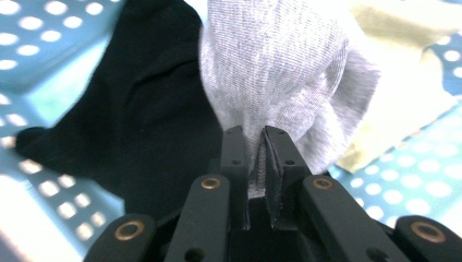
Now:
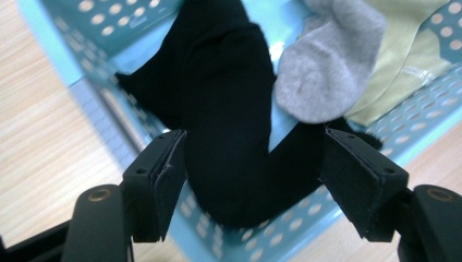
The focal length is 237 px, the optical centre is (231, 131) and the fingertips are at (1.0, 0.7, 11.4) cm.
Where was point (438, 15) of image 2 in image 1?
[445, 37]
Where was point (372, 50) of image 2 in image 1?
[364, 95]
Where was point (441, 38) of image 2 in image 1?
[446, 62]
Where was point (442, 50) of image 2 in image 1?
[446, 77]
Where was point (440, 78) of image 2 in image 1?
[443, 117]
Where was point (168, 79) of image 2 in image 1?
[99, 131]
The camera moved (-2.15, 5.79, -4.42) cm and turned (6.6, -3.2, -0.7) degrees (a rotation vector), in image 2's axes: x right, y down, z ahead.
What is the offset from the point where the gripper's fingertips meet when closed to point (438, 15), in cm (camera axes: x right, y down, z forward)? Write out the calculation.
Match in image 1: (445, 37)
Lens distortion: small
Without the rotation = (445, 37) rotated by (-6.6, 3.2, 0.7) degrees = (462, 66)
Parallax in y = 66 − 15 = 51 px
Pixels from centre = 66 − 131 = -65 px
Depth = (focal length × move down − pixels from centre × move ahead) / parallax = (237 × 5.79 − (-65) × (-4.42)) / 51 = (1372.23 − 287.3) / 51 = 1084.93 / 51 = 21.3 cm
Right of the camera ≈ 18.8 cm
Down from the camera ≈ -10.4 cm
From the fingertips = (right, down, depth) − fingertips = (18.8, -10.4, 21.3) − (1.0, 0.7, 11.4) = (17.8, -11.1, 9.9) cm
If I closed now, would that point be between the fingertips? no
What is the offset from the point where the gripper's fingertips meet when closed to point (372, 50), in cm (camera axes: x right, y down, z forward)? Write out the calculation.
Match in image 1: (364, 95)
Lens distortion: small
Without the rotation = (364, 95) rotated by (-6.6, 3.2, 0.7) degrees = (381, 124)
Parallax in y = 124 − 50 = 74 px
Pixels from centre = 124 − 131 = -7 px
Depth = (focal length × move down − pixels from centre × move ahead) / parallax = (237 × 5.79 − (-7) × (-4.42)) / 74 = (1372.23 − 30.94) / 74 = 1341.29 / 74 = 18.1 cm
Right of the camera = (x − centre x) × depth / focal length = (372 − 231) × 18.1 / 237 = 10.8 cm
Down from the camera = (y − centre y) × depth / focal length = (50 − 131) × 18.1 / 237 = -6.2 cm
From the fingertips = (right, down, depth) − fingertips = (10.8, -6.2, 18.1) − (1.0, 0.7, 11.4) = (9.8, -6.9, 6.7) cm
If I closed now, would that point be between the fingertips? no
